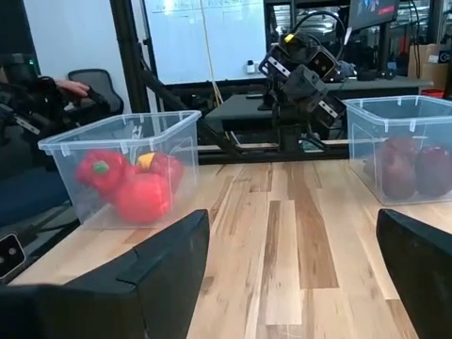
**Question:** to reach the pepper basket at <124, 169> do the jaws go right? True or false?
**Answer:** False

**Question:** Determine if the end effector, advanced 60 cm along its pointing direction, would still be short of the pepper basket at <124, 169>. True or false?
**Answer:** False

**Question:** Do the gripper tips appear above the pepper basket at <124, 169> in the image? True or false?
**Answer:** False

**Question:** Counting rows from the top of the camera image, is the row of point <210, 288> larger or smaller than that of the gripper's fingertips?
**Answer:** Larger

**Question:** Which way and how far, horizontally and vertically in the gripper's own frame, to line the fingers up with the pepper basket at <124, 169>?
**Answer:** Left: 22.6 cm / down: 10.2 cm

